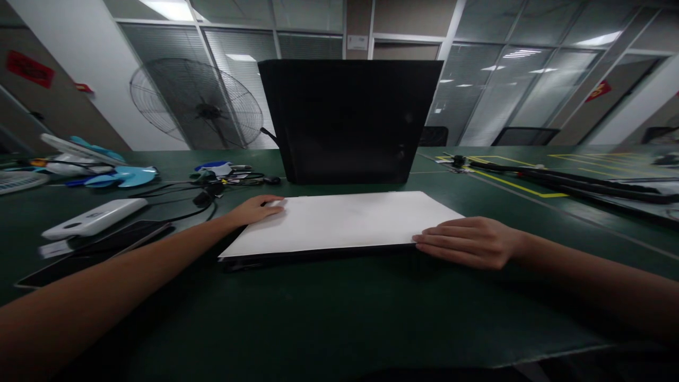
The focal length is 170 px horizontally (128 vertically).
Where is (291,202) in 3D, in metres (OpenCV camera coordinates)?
(-0.140, 0.045, 0.445)

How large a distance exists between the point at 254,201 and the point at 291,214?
96 millimetres

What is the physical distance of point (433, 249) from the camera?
0.23 meters

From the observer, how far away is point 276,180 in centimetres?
59.2

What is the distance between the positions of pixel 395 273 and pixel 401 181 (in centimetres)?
43.0

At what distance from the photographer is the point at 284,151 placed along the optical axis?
0.50 meters

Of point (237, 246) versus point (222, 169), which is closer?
point (237, 246)

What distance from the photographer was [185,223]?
15.10 inches

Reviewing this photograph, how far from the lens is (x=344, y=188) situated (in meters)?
0.60

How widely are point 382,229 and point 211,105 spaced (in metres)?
1.97

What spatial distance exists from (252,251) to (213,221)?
0.12 metres

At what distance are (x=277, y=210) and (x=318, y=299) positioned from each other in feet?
0.79

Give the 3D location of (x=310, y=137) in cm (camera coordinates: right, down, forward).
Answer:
(-9.1, -19.7, 46.2)

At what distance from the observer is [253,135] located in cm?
284.3

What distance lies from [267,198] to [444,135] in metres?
2.31

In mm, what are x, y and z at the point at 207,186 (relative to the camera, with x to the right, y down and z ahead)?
(-448, -14, 545)

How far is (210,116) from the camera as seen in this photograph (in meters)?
1.44

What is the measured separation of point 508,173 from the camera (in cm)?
71.8

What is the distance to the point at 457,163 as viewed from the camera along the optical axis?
31.75 inches
